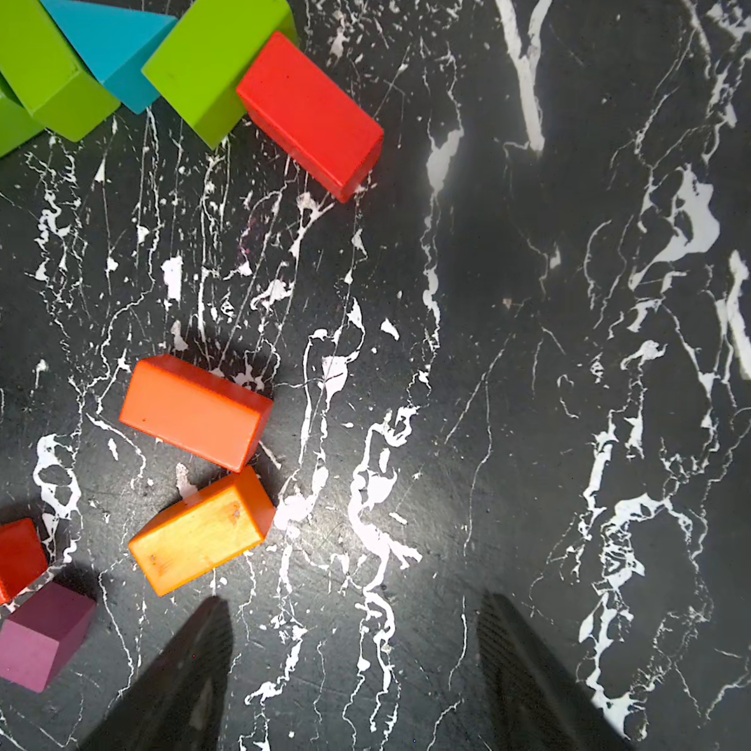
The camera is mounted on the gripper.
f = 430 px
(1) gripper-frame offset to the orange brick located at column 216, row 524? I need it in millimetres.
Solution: left 68 mm; down 59 mm; forward 85 mm
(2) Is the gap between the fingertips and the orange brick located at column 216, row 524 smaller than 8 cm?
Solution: no
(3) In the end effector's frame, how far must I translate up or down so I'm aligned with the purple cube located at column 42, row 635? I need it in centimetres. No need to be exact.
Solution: down 11 cm
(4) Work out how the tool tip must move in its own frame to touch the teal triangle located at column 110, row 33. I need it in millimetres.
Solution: left 102 mm; up 125 mm; forward 148 mm
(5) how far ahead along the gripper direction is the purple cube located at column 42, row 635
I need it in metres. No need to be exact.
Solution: 0.07 m
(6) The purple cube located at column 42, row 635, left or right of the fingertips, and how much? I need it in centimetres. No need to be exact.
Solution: left 16 cm
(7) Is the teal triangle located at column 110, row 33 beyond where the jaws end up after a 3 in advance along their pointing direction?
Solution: yes
